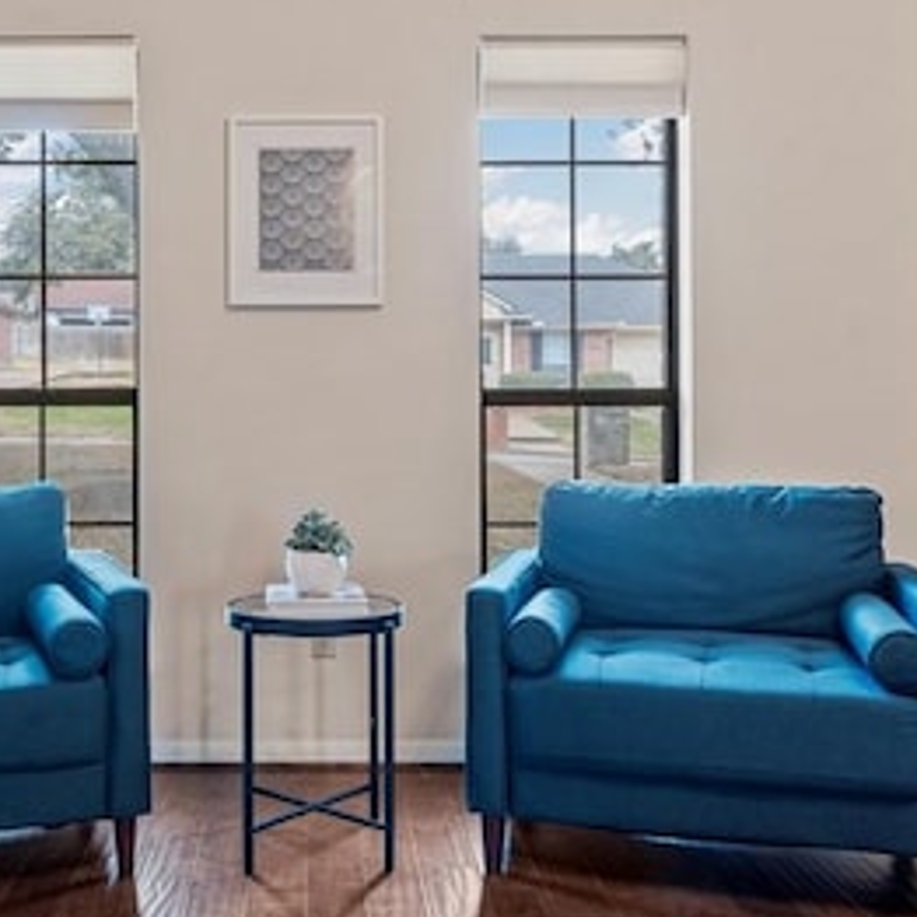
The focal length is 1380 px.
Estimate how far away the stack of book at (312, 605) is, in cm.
348.6
